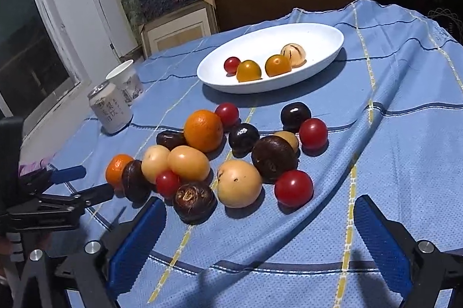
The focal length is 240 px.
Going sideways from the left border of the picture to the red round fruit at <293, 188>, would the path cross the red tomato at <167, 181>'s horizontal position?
Yes

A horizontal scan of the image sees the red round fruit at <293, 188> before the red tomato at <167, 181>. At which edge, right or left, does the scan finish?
Left

